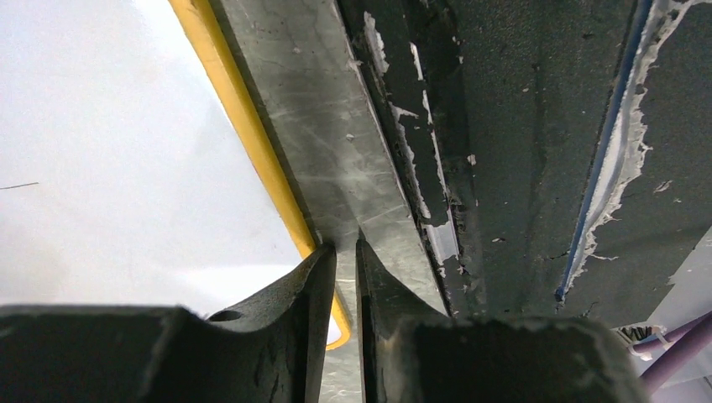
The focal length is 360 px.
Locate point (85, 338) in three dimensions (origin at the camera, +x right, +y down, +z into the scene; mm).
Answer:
(-24, 12, 32)

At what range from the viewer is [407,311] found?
78 mm

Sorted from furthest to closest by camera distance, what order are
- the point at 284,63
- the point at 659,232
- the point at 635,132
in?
the point at 659,232
the point at 635,132
the point at 284,63

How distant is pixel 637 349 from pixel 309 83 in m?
0.355

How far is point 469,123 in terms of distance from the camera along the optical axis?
0.104m

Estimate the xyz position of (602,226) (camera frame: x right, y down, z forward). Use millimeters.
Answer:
(101, 9, 146)

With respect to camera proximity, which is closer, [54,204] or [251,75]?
[251,75]

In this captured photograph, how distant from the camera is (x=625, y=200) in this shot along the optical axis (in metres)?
0.134

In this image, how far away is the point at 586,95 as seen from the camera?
0.097m

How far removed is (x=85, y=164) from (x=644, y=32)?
149mm

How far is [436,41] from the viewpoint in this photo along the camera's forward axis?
3.32 inches

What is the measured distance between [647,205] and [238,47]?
0.155 meters

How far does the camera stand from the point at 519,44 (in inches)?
3.37

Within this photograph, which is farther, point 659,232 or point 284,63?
point 659,232

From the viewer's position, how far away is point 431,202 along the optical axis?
13.2cm

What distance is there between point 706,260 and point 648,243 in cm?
5.3

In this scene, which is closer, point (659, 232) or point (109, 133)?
point (109, 133)

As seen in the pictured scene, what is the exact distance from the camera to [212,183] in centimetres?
11.3

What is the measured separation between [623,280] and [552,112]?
14.0cm

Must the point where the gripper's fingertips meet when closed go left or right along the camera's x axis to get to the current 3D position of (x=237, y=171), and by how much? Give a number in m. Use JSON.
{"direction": "left", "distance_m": 0.030}

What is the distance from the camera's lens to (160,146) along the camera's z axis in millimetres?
101

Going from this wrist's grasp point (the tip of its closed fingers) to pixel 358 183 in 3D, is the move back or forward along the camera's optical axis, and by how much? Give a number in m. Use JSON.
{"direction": "back", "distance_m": 0.028}

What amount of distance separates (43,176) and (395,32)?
0.355ft

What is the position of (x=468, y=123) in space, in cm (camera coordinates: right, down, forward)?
(3.2, -2.3, 10.4)

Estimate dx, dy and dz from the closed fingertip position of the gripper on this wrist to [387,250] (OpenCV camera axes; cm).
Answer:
(2.0, 0.3, 0.7)

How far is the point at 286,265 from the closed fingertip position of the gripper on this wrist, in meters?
0.025

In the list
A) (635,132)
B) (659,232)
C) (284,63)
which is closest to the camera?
(284,63)
